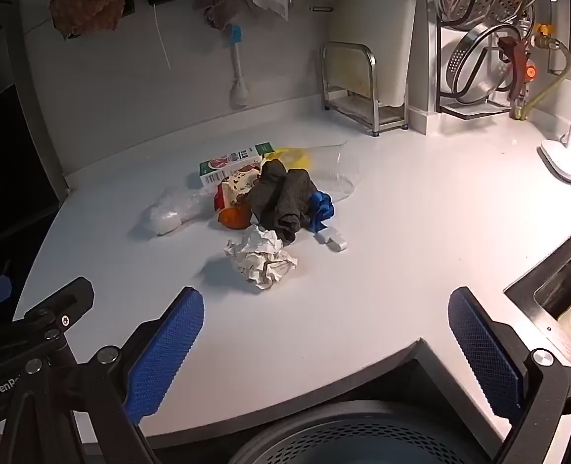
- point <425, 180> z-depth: 39 centimeters
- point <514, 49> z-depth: 30 centimeters
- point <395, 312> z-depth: 24 centimeters
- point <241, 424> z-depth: 21 centimeters
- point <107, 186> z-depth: 56 centimeters
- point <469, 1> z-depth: 30 centimeters
